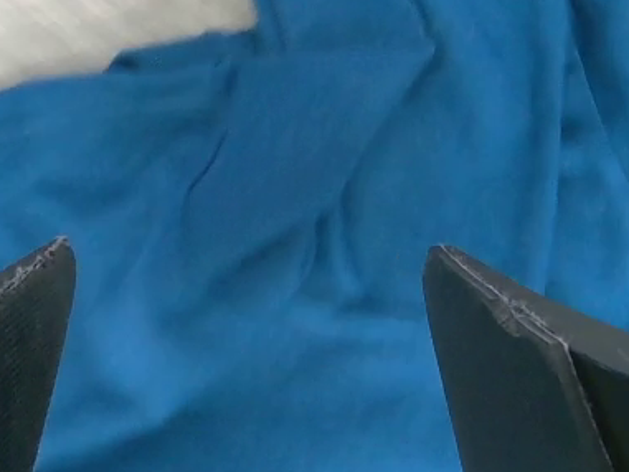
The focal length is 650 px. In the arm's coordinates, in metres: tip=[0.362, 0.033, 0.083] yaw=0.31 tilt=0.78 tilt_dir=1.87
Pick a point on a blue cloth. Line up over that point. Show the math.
Blue cloth: pixel (573, 118)
Where the gripper would land: (254, 229)
Offset right in the picture ~ 0.099 m
Offset up in the picture ~ 0.033 m
Picture right, in the arm's axes = (cos(yaw), sin(yaw)) = (cos(0.31), sin(0.31)) = (0.952, 0.305)
Picture up, in the arm's axes = (-sin(yaw), cos(yaw)) = (-0.305, 0.952)
Move = offset right * picture right + offset up * picture up = 0.099 * (0.952, 0.305) + 0.033 * (-0.305, 0.952) = (0.084, 0.062) m
Goal = tip + move = (0.362, 0.033) + (0.084, 0.062) = (0.446, 0.095) m
Length of the move = sqrt(0.084**2 + 0.062**2) = 0.104 m
Lined up already (within 0.02 m)? 0.104 >= 0.02, so no
